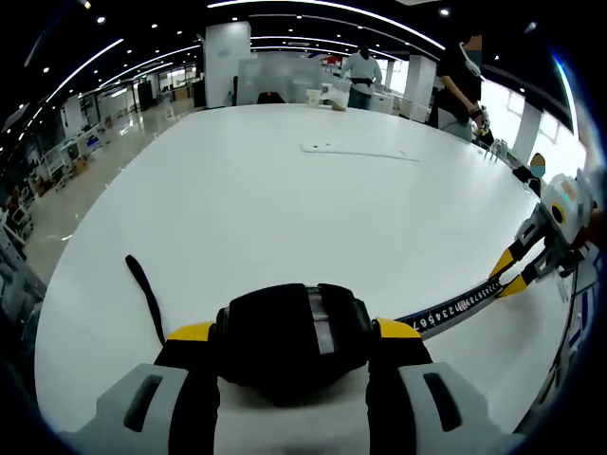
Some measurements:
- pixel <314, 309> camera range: 0.079 m.
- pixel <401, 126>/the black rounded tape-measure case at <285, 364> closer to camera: The black rounded tape-measure case at <285, 364>.
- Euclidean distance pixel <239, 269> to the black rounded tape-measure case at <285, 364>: 0.135 m.
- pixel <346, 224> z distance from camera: 0.241 m.
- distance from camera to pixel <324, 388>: 0.116 m.
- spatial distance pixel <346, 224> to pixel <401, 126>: 0.774 m.
